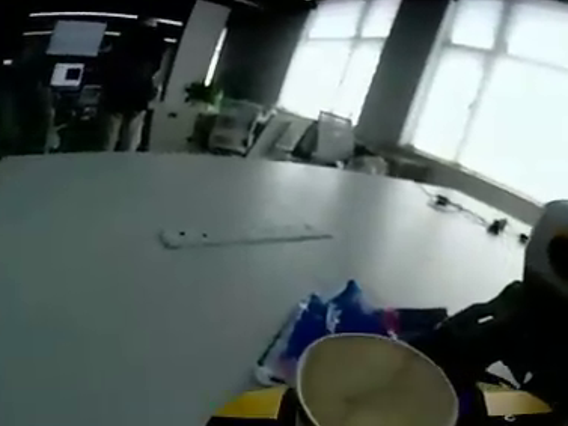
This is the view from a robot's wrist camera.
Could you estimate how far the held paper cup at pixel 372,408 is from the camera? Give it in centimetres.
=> 13.5 cm
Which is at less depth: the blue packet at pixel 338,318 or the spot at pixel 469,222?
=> the blue packet at pixel 338,318
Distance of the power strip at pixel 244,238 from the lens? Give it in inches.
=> 18.7 in
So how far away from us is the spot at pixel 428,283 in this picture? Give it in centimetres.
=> 44.7 cm
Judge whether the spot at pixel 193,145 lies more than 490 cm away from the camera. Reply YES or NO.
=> NO
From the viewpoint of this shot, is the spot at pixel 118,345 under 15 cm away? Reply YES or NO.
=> NO
